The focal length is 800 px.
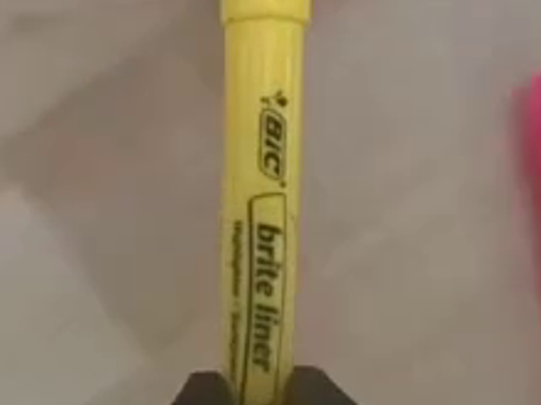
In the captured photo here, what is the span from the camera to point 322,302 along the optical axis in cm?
14.4

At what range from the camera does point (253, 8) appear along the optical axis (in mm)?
98

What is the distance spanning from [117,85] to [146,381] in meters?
0.053

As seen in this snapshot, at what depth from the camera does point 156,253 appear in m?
0.140

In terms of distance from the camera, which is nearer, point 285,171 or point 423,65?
point 285,171

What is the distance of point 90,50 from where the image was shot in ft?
0.456

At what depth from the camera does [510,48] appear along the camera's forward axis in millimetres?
150

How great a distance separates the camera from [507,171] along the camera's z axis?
15.0 centimetres

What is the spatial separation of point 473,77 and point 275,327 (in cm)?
7.2

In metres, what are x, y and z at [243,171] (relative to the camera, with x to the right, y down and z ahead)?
(-0.004, -0.004, 0.097)

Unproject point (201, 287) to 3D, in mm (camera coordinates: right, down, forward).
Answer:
(-13, 15, 141)

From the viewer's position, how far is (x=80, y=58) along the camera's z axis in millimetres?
139

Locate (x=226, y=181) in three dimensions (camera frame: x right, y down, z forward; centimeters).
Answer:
(-0.6, -0.2, 9.9)

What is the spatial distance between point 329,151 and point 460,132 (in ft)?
0.077

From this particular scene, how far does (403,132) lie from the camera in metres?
0.147

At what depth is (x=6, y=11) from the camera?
5.40 inches

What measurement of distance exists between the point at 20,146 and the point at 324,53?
56 millimetres

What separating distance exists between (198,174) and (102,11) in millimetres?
33
